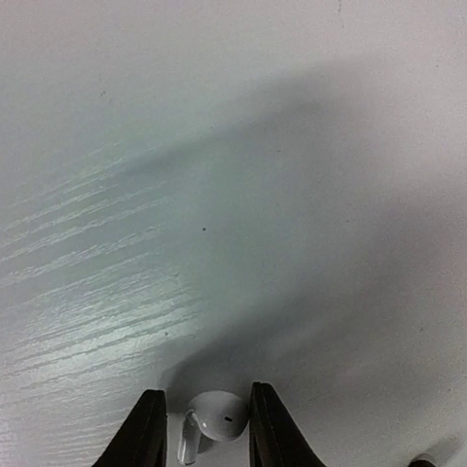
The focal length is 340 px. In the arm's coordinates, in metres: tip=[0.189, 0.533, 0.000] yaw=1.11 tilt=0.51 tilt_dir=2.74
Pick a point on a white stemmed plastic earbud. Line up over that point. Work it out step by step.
White stemmed plastic earbud: pixel (218, 415)
Where the gripper would land: (204, 404)
Offset right in the image ≈ 0.004 m
Offset up in the image ≈ -0.002 m
Image right, in the arm's axes = (cos(yaw), sin(yaw)) = (cos(1.11), sin(1.11)) = (0.445, 0.896)
Image up, in the arm's axes = (-sin(yaw), cos(yaw)) = (-0.896, 0.445)
Move = offset right × image right + offset up × image up = 0.004 × (0.445, 0.896) + (-0.002) × (-0.896, 0.445) = (0.004, 0.003) m
New position = tip + move = (0.189, 0.533) + (0.004, 0.003) = (0.193, 0.536) m
Length of the move = √(0.004² + 0.003²) = 0.005 m
Already lined up (within 0.02 m)? 0.005 < 0.02, so yes
